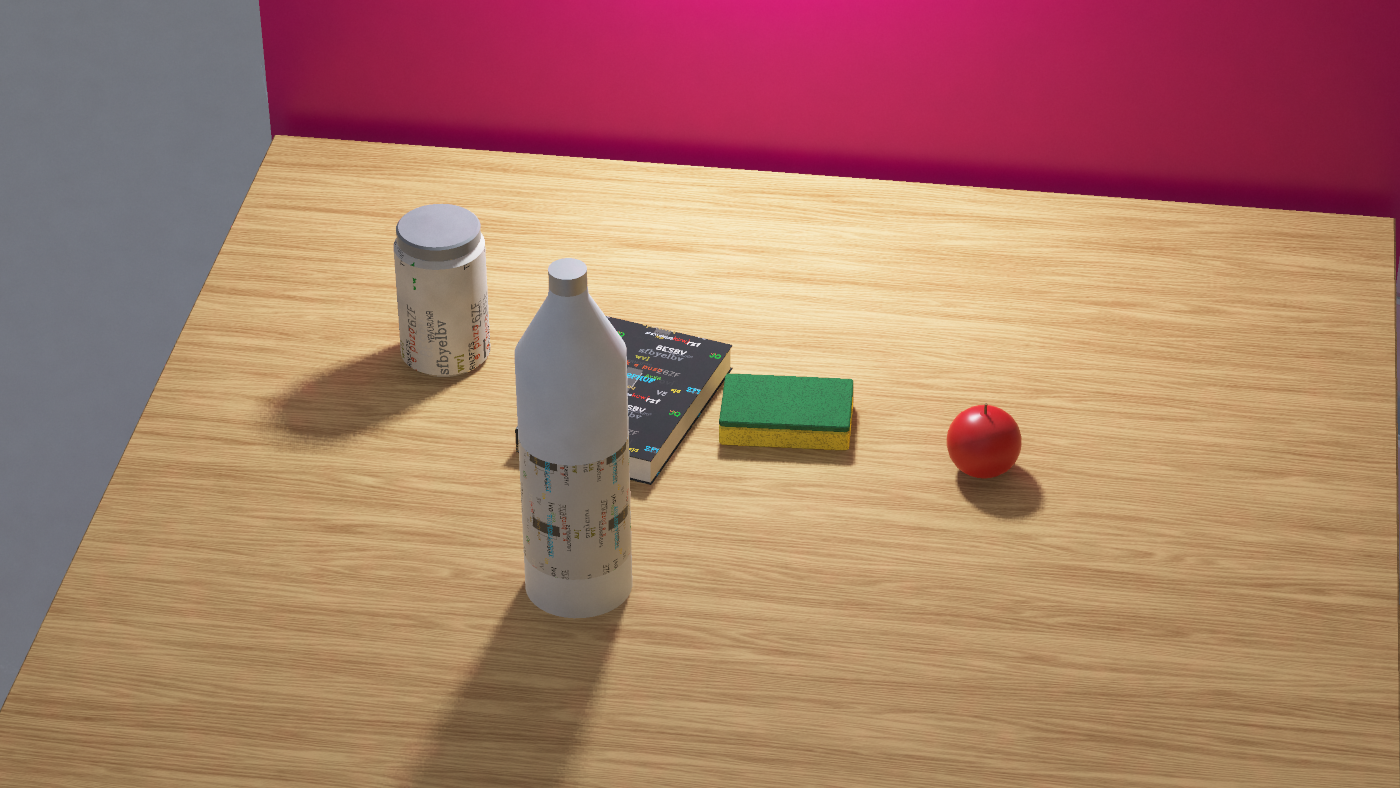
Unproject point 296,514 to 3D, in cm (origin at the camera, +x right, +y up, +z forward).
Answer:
(-34.0, -10.2, 298.4)

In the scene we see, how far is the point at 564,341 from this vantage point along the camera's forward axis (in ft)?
8.95

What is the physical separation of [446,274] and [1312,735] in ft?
2.80

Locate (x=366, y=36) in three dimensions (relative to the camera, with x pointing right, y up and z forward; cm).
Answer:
(-32.3, 34.6, 342.7)

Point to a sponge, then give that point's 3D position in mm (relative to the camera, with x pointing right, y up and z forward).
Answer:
[786, 411], at (75, -15, 3053)

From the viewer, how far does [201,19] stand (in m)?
5.26

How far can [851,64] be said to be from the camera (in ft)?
11.03

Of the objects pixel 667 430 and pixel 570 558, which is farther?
pixel 667 430

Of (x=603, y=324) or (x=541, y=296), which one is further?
(x=541, y=296)

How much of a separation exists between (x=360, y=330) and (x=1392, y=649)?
97.5 cm

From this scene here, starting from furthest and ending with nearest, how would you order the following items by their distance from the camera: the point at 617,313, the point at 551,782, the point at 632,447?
the point at 617,313, the point at 632,447, the point at 551,782

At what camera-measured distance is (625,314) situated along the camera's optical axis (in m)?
3.22

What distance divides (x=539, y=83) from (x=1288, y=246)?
0.73 meters

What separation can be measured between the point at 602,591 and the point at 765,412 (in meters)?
0.28

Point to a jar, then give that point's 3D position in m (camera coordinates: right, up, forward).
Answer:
(441, 290), at (-0.225, 0.090, 3.084)

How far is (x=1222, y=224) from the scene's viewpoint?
3.34m

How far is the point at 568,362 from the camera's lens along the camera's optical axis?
8.961ft

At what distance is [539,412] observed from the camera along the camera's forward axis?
108.57 inches

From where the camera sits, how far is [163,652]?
9.313 ft
